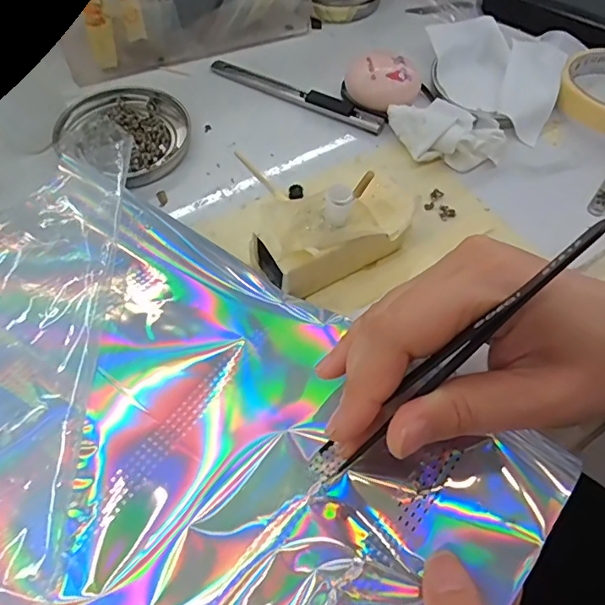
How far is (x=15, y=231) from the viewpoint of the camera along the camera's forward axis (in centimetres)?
25.2

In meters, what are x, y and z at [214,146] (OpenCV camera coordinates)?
(-0.055, -0.098, 0.320)

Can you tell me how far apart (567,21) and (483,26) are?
6.8 cm

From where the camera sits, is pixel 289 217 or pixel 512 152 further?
pixel 512 152

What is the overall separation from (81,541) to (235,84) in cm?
28.7

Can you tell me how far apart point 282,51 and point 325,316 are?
0.763ft

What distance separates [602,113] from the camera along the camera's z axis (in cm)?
32.5

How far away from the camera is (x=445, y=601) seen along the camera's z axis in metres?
0.171

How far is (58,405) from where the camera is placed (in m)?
0.215

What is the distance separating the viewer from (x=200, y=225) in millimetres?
286

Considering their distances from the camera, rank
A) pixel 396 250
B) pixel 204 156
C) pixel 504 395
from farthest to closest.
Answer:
pixel 204 156 > pixel 396 250 > pixel 504 395

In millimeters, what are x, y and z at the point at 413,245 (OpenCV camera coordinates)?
(62, -32, 286)

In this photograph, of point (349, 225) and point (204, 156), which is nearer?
point (349, 225)

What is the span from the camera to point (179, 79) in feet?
1.144

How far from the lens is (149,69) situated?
1.162ft

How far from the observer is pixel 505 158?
321 mm

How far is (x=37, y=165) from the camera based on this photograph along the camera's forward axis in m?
0.300

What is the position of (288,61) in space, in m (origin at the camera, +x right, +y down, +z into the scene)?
(-0.010, -0.177, 0.375)

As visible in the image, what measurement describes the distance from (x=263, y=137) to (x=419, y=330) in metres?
0.206

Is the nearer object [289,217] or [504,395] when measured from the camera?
[504,395]

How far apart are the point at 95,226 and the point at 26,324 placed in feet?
0.191

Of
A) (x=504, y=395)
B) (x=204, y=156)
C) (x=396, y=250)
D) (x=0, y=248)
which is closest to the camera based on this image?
(x=504, y=395)

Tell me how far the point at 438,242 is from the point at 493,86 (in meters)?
0.147
